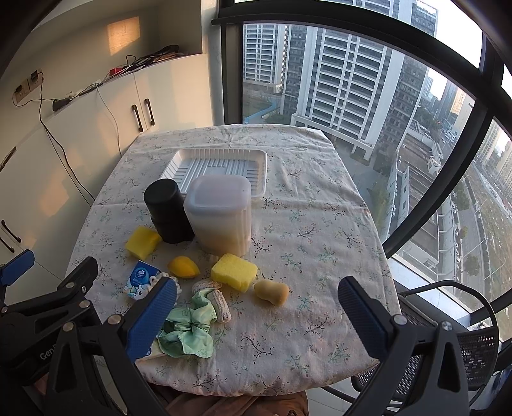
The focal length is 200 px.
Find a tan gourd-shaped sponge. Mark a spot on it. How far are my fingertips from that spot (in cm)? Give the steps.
Where the fingertips would meet: at (258, 276), depth ≈ 12.9 cm
Tan gourd-shaped sponge: at (271, 292), depth ≈ 30.5 cm
Ahead = object depth − fingertip depth = 30.5 − 12.9 = 17.6 cm
Right of the fingertips ≈ 2.3 cm
Down from the fingertips ≈ 7.7 cm
Total distance = √(ahead² + right² + down²) = √(17.6² + 2.3² + 7.7²) = 19.3 cm
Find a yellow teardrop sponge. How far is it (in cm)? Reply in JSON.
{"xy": [183, 266], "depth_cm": 32.7}
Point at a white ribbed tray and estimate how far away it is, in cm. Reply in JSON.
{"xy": [218, 166], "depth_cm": 53.8}
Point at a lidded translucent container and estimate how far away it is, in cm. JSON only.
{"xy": [221, 214], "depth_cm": 29.2}
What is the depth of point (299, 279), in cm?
35.2
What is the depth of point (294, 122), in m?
0.961
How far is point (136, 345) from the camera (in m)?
0.065
